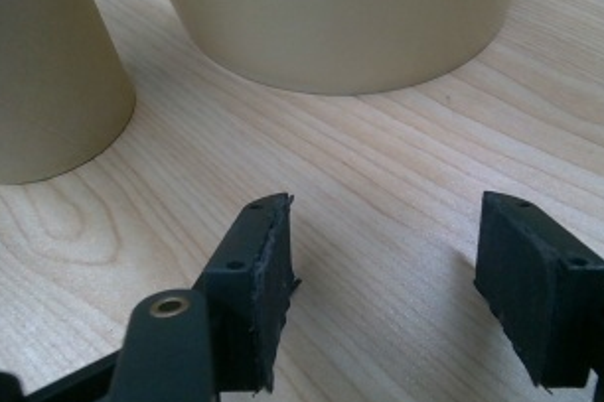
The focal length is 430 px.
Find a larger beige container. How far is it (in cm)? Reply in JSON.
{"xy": [316, 24], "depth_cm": 12.2}
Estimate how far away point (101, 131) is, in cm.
12.7
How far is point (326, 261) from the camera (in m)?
0.11
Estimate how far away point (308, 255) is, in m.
0.11
